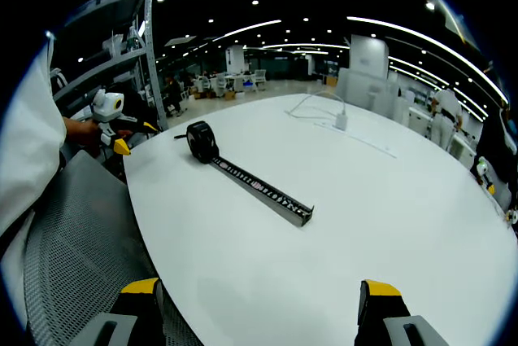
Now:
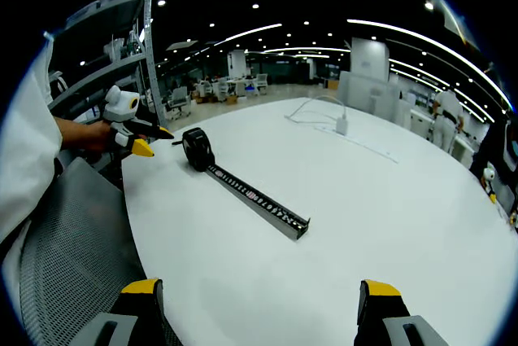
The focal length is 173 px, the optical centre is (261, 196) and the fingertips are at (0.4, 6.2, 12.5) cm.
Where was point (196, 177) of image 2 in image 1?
[200, 168]
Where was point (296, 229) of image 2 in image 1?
[301, 217]
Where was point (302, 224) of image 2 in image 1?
[306, 211]
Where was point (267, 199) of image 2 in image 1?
[272, 188]
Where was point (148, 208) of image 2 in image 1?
[153, 200]
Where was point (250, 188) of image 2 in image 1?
[255, 179]
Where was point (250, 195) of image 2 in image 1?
[255, 185]
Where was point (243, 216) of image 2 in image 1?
[247, 205]
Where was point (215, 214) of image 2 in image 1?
[221, 203]
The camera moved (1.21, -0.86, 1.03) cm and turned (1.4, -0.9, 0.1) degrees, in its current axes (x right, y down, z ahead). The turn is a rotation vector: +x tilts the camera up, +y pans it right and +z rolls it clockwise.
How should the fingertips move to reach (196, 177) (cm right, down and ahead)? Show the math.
Same point in image 1: (200, 168)
Lens distortion: small
With the camera's turn undone = (200, 168) rotated by (-1.4, 0.9, -0.1) degrees = (203, 173)
Disparity in x = 203 − 196 = 7 px, too small to triangulate
Estimated depth ≈ 32.9 cm
Right of the camera ≈ -13.1 cm
Down from the camera ≈ -3.8 cm
From the fingertips = (right, down, depth) − fingertips = (-13.1, -3.8, 32.9) − (0.4, 6.2, 12.5) = (-13.5, -10.0, 20.4) cm
Between the fingers? no
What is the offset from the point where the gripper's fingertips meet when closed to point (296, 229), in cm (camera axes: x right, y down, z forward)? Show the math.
Same point in image 1: (301, 217)
Lens distortion: small
With the camera's turn undone = (301, 217) rotated by (-1.4, 0.9, -0.1) degrees = (304, 221)
Disparity in x = 304 − 296 = 8 px, too small to triangulate
Estimated depth ≈ 21.2 cm
Right of the camera ≈ 4.4 cm
Down from the camera ≈ 4.3 cm
From the fingertips = (right, down, depth) − fingertips = (4.4, 4.3, 21.2) − (0.4, 6.2, 12.5) = (4.0, -1.9, 8.7) cm
Between the fingers? no
